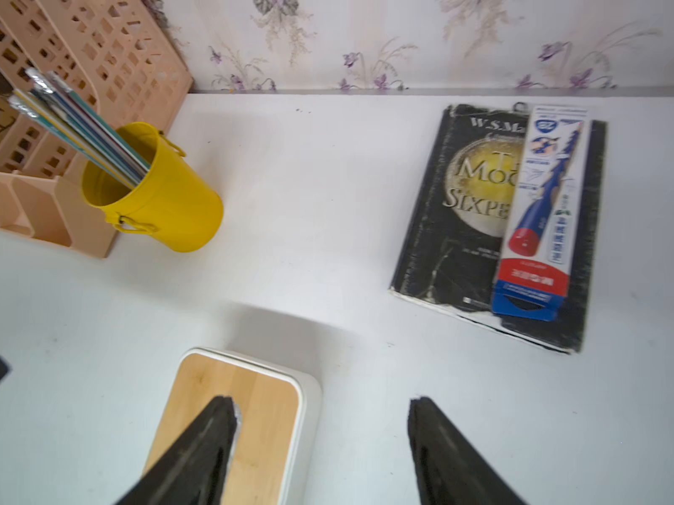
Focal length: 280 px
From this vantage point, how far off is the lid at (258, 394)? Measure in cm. approximately 22.4cm
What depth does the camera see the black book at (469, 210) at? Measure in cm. approximately 29.5cm
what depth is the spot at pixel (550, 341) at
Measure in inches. approximately 9.6in
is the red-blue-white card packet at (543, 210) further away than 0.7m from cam no
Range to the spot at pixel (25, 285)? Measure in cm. approximately 38.3cm
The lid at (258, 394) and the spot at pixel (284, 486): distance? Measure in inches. approximately 2.4in
